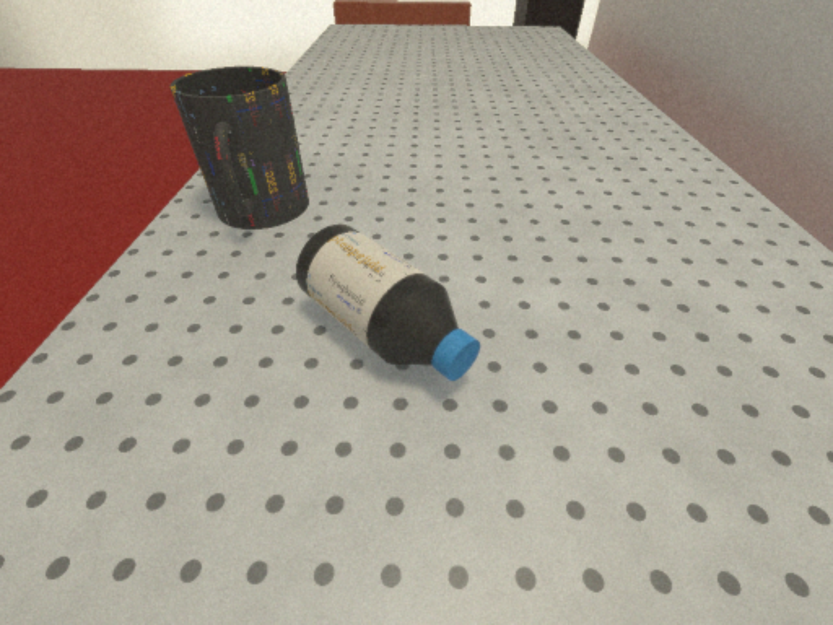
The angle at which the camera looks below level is 44 degrees.
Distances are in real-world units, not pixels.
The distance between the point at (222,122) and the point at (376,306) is 21.5 cm.
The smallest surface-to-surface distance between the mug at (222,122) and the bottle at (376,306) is 10.5 cm.
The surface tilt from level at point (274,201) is 90 degrees.
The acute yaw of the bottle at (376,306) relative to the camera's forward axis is 44 degrees.
